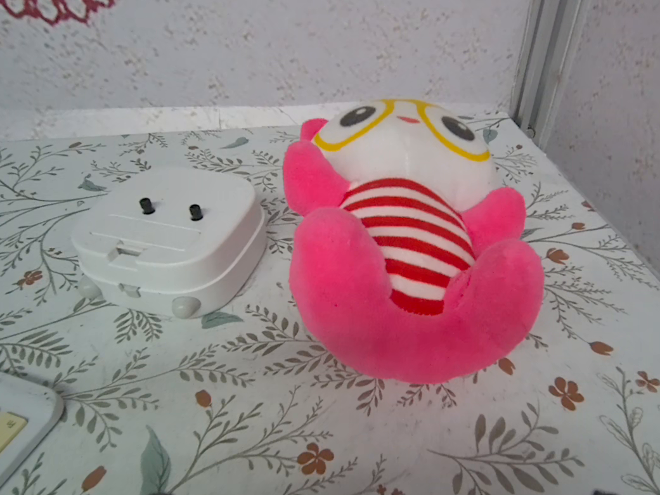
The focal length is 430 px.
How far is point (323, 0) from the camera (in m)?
0.413
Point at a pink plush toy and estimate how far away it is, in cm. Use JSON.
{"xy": [416, 272], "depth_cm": 18.6}
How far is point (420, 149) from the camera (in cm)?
23.0
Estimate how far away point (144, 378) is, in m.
0.216
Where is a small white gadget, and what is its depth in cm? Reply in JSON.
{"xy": [171, 240], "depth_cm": 23.2}
